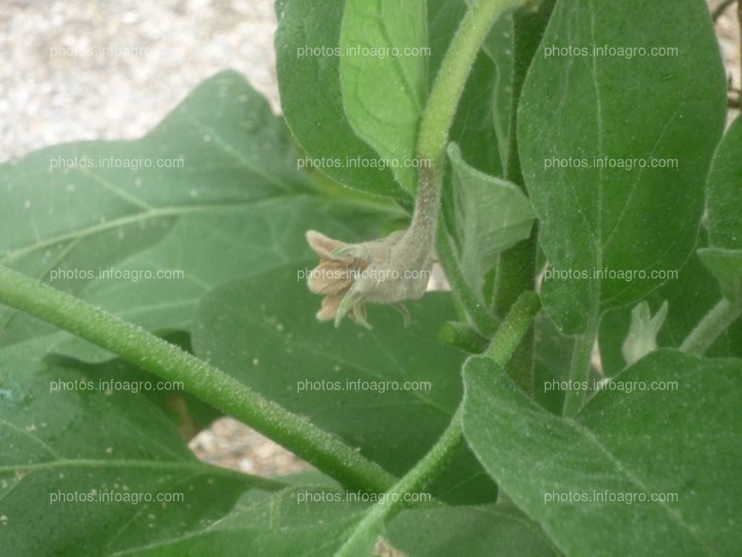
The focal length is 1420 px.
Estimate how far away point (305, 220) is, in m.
0.499
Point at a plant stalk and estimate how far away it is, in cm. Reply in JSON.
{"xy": [581, 367], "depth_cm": 35.3}
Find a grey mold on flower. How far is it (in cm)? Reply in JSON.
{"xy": [376, 264], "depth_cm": 31.5}
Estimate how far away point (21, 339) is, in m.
0.461
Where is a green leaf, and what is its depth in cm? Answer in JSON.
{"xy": [344, 368], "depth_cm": 41.6}
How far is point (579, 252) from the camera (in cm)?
33.1
